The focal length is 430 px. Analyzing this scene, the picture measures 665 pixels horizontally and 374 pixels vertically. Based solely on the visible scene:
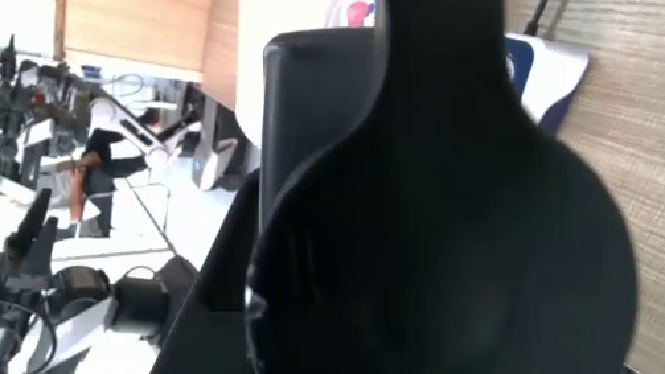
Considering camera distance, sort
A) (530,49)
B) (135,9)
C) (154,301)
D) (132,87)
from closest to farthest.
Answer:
(530,49)
(154,301)
(135,9)
(132,87)

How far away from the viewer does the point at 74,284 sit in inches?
20.99

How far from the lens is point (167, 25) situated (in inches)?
30.55

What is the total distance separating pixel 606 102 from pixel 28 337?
2.087ft

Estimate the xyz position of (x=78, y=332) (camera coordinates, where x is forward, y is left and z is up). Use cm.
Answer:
(52.7, 32.6, -18.7)

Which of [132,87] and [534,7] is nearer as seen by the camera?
[534,7]

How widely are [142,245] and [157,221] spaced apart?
0.206 metres

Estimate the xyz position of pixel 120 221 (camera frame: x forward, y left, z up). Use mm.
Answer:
(2874, 1455, -237)

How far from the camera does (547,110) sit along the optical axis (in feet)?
1.012

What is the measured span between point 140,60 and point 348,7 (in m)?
0.550

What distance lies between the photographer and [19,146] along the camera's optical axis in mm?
1349

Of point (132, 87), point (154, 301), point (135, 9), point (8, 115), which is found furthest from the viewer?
point (132, 87)

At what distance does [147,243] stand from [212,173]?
1246 millimetres

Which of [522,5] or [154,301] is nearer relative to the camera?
[522,5]

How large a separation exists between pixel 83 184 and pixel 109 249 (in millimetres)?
464

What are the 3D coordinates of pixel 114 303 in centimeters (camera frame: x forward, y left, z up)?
(55.9, 29.4, -15.7)

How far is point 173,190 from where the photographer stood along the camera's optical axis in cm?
274.8

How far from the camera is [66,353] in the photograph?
1.710ft

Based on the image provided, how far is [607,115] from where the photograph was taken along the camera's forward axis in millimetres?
299

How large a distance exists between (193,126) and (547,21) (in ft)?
5.885

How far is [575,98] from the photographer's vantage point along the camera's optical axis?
316mm

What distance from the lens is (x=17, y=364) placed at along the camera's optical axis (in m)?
0.501

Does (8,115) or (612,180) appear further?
(8,115)
